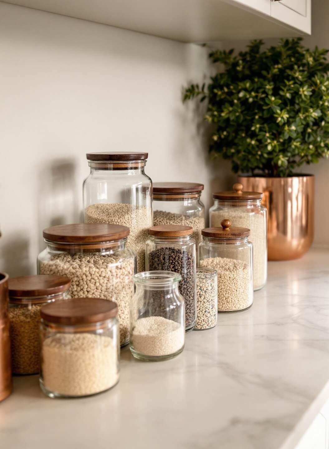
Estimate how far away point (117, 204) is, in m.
1.085
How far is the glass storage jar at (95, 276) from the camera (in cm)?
89.1
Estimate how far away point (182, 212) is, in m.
1.229
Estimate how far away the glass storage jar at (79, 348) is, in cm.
74.2
